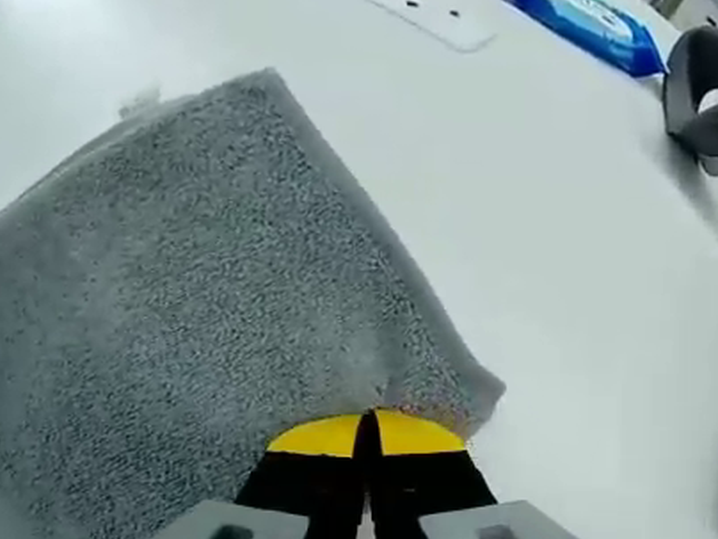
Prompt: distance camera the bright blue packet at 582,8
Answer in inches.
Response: approx. 9.6 inches

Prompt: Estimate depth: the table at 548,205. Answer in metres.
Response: approx. 0.174 metres

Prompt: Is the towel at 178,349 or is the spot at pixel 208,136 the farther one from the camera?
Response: the spot at pixel 208,136

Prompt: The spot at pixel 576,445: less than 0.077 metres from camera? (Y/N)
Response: N

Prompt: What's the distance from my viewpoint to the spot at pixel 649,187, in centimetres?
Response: approx. 19.8 centimetres

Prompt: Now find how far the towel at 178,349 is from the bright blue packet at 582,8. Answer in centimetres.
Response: approx. 40.6 centimetres

